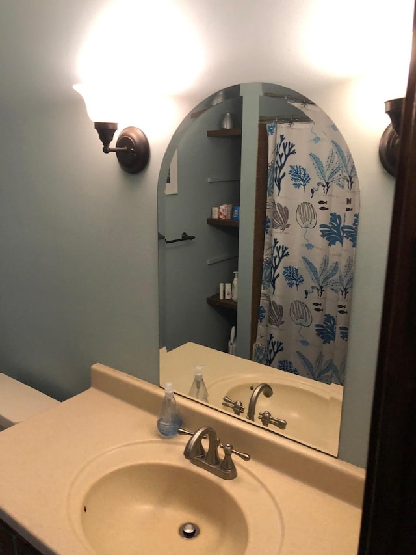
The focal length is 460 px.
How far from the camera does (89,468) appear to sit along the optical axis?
1.22 metres

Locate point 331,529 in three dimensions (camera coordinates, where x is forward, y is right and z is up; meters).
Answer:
(1.01, 0.27, -0.56)

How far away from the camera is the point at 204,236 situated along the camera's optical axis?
1.37m

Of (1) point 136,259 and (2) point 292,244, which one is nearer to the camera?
(2) point 292,244

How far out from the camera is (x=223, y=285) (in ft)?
4.44

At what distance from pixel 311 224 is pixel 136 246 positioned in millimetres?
569

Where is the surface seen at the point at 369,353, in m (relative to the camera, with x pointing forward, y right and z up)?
(1.06, 0.37, -0.18)

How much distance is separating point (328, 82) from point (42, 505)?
117 centimetres

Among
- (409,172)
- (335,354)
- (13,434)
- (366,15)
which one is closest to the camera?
(409,172)

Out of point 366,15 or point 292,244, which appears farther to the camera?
point 292,244

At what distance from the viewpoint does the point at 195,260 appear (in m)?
1.40

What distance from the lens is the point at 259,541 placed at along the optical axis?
98 centimetres

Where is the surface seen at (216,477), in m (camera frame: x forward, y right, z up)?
(1.17, 0.02, -0.51)

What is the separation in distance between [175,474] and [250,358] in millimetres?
373

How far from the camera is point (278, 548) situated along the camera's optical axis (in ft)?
3.14

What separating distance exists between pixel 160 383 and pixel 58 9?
122 cm

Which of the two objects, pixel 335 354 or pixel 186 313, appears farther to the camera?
pixel 186 313

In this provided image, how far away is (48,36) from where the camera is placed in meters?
1.49

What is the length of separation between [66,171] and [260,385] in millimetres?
954

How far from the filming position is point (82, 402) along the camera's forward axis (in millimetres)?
1529

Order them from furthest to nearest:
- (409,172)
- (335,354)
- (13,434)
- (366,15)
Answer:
(13,434) > (335,354) > (366,15) > (409,172)

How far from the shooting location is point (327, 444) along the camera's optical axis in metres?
1.15

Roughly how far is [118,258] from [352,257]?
0.77m
